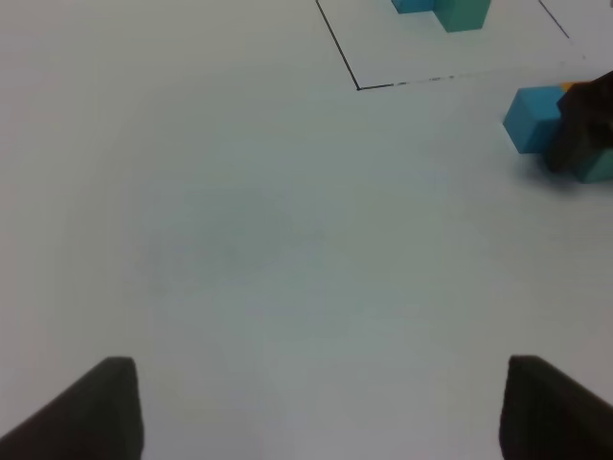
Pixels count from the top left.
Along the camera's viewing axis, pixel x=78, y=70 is 51.6cm out.
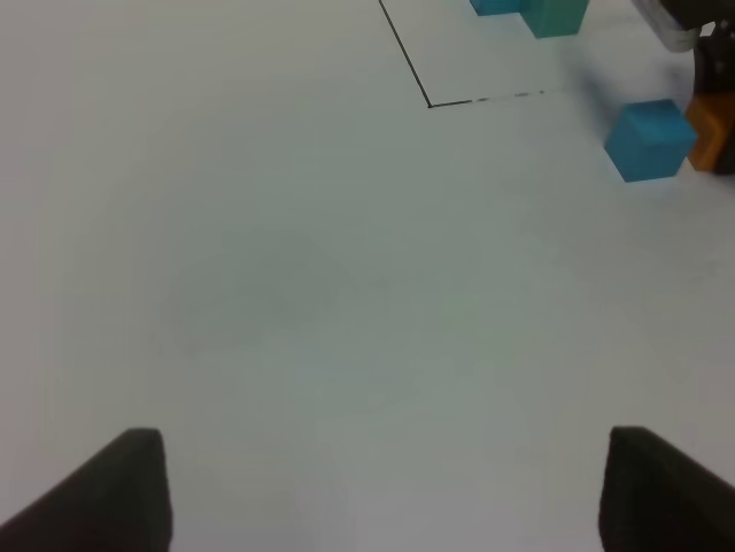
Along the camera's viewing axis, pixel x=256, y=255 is 42.7cm out.
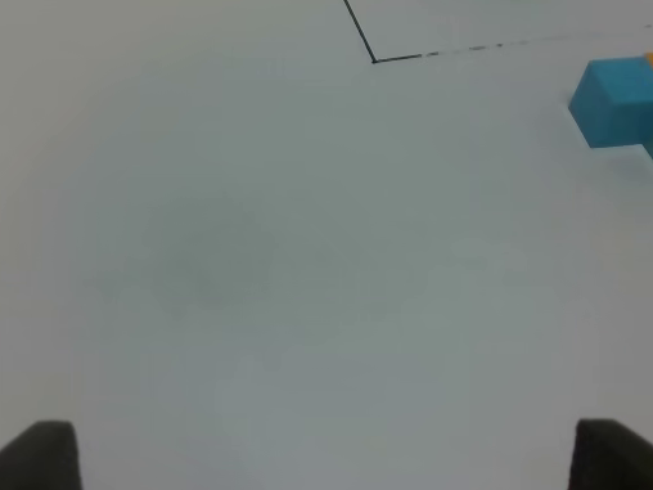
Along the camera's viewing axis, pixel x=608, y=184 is 47.7cm out.
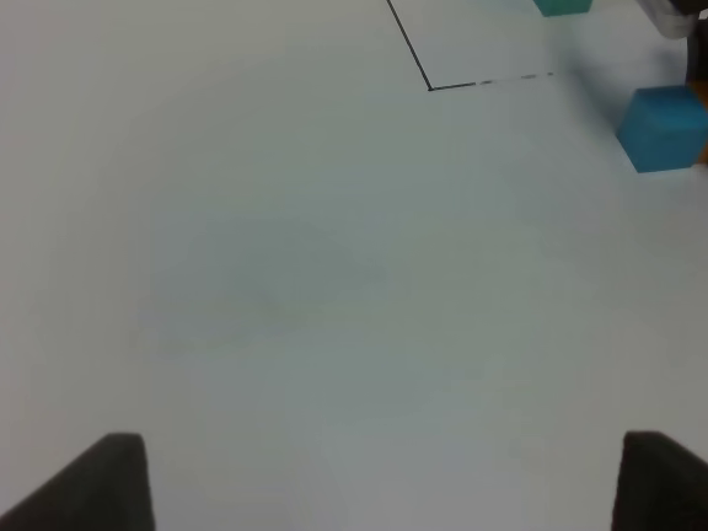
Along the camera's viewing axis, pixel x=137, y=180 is 45.8cm out.
